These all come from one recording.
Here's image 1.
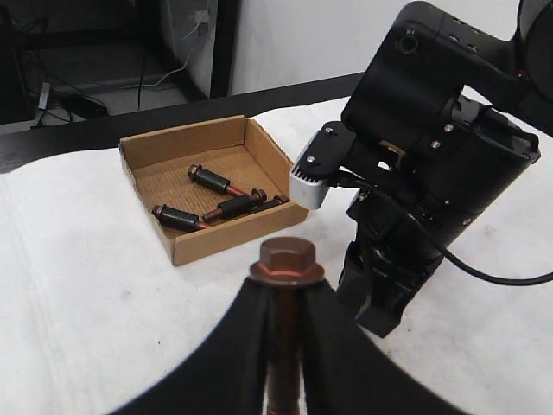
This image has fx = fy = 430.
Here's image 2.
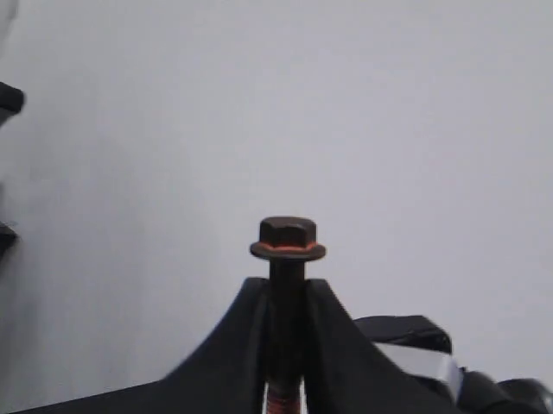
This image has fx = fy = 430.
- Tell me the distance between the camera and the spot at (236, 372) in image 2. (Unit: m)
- The spot at (236, 372) in image 2 sits 0.072m from the camera.
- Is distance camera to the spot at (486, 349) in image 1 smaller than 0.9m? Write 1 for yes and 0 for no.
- 1
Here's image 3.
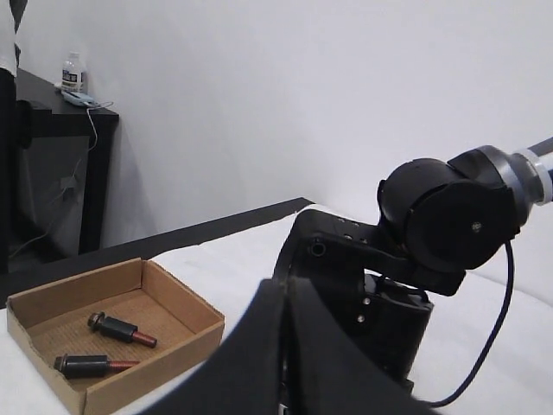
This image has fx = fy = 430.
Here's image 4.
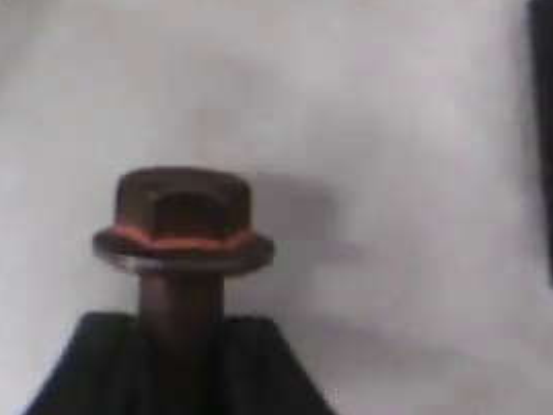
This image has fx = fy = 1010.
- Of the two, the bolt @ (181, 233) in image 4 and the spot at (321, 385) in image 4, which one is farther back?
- Between the spot at (321, 385) in image 4 and the bolt @ (181, 233) in image 4, the one that lies farther from the camera is the spot at (321, 385) in image 4.
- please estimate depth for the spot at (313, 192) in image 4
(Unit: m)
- Along the camera's viewing axis, the spot at (313, 192) in image 4 is 0.130m out.
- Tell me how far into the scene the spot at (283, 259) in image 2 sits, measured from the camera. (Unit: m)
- By my estimate, the spot at (283, 259) in image 2 is 0.101m from the camera.
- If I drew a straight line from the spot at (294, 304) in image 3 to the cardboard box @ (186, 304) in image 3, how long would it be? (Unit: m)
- The estimated distance from the cardboard box @ (186, 304) in image 3 to the spot at (294, 304) in image 3 is 0.425m.
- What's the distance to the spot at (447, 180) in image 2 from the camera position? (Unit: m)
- By my estimate, the spot at (447, 180) in image 2 is 0.446m from the camera.
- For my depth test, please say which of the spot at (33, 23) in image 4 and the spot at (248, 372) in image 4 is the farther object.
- For the spot at (33, 23) in image 4 versus the spot at (248, 372) in image 4, the deeper object is the spot at (33, 23) in image 4.
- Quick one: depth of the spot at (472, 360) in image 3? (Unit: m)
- The estimated depth of the spot at (472, 360) in image 3 from the camera is 0.543m.
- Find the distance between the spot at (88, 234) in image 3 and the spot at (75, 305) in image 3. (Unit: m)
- The estimated distance from the spot at (75, 305) in image 3 to the spot at (88, 234) in image 3 is 1.156m.
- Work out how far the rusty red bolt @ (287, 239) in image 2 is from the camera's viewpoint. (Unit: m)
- Along the camera's viewing axis, the rusty red bolt @ (287, 239) in image 2 is 0.105m out.
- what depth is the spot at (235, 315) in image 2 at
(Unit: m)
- The photo places the spot at (235, 315) in image 2 at a depth of 0.093m.
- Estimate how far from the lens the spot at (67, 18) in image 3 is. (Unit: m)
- The spot at (67, 18) in image 3 is at a depth of 1.501m.
